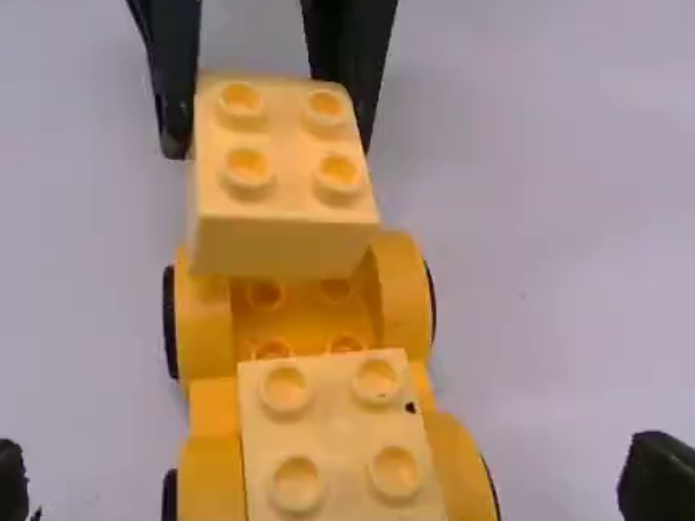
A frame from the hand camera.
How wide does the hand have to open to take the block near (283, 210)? About 3.2 cm
